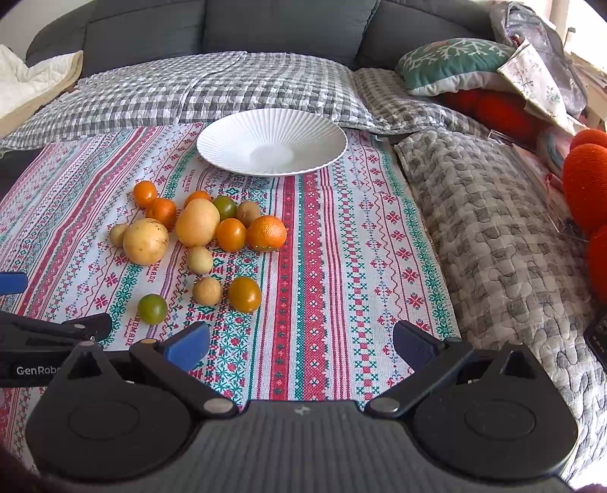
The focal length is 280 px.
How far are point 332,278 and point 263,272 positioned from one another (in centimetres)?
6.7

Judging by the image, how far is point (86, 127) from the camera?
445mm

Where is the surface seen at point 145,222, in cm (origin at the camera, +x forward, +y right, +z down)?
(25.6, -15.9, -3.6)

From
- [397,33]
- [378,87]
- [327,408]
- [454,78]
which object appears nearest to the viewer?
[327,408]

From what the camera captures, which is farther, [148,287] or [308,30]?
[308,30]

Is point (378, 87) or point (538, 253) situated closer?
point (538, 253)

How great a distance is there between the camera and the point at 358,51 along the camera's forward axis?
29.68 inches

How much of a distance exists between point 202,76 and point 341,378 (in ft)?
2.007

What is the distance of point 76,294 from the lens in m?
0.226

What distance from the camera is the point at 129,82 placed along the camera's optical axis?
0.501 metres

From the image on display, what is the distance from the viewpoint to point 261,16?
0.674m

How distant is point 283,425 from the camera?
0.167 feet

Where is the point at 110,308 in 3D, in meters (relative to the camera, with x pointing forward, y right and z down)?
(0.228, -0.187, 0.050)

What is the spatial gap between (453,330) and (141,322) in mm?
290

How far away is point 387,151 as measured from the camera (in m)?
0.442

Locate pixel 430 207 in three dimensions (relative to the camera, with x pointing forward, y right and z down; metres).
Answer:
(0.355, 0.177, -0.069)

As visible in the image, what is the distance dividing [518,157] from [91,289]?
636 mm

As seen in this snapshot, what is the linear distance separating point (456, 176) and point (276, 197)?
24.1cm

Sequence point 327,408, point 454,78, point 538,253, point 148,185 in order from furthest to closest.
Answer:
point 454,78
point 148,185
point 538,253
point 327,408

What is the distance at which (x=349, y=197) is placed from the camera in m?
0.339

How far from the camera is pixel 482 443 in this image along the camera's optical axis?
3.8 centimetres

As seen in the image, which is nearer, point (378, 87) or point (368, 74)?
point (378, 87)

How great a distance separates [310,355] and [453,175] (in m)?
0.297
